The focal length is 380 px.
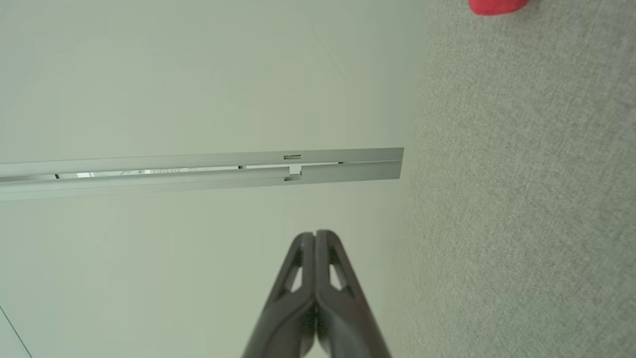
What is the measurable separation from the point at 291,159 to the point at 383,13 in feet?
0.882

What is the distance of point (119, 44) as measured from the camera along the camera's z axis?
1.816 feet

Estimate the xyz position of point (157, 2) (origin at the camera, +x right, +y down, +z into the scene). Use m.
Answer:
(-0.229, -0.250, 0.543)

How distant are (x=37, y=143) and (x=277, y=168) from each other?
1.304 feet

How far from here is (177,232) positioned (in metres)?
0.704

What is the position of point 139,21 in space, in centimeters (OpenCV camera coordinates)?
(-25.8, -22.6, 54.8)

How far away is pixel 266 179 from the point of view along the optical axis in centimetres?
67.6

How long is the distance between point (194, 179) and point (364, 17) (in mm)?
383

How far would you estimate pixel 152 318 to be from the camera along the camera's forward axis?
0.790 metres

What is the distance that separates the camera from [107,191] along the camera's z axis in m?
0.650

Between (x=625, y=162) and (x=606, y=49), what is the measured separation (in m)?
0.065

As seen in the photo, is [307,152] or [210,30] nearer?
[210,30]

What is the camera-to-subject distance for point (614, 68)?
19.6 centimetres

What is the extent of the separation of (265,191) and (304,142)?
116 millimetres

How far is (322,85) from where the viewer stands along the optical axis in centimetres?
60.9

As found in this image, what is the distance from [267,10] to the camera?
1.835 feet

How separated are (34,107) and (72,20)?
152 millimetres

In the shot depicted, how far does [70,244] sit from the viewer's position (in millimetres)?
686

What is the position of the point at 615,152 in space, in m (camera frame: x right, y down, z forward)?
(0.168, -0.015, 0.218)

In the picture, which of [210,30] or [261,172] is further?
[261,172]
